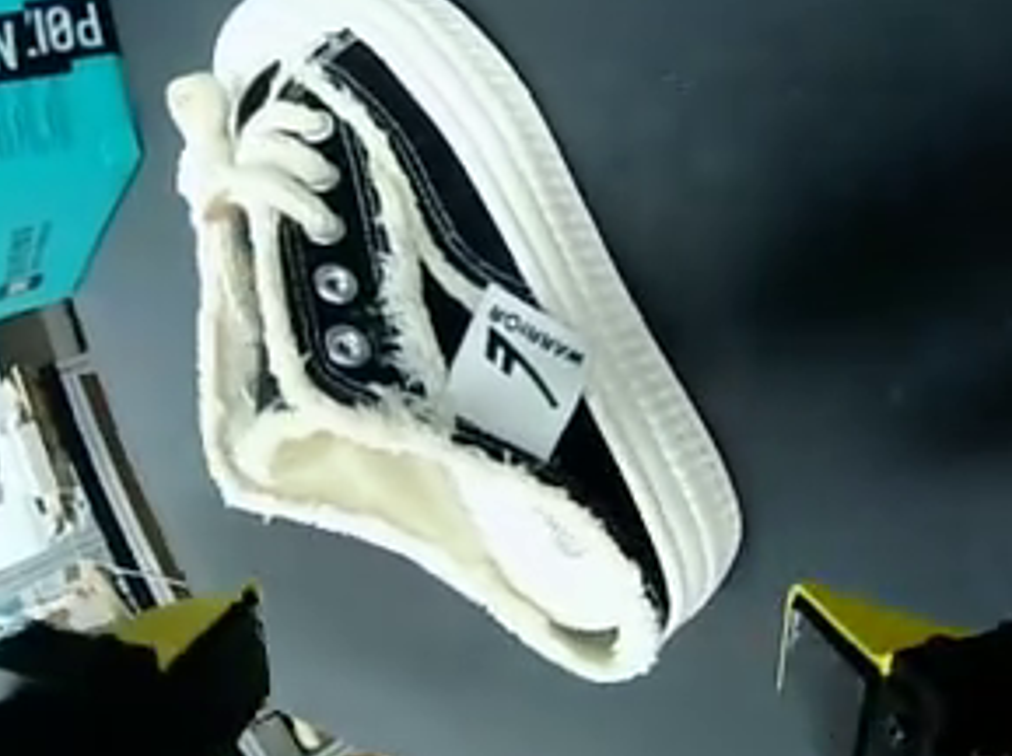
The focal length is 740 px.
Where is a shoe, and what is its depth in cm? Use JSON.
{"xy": [435, 330], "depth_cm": 18.9}
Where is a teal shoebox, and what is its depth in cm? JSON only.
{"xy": [29, 110], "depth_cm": 40.0}
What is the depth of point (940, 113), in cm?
14.2
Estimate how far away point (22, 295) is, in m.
0.60
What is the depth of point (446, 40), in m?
0.21
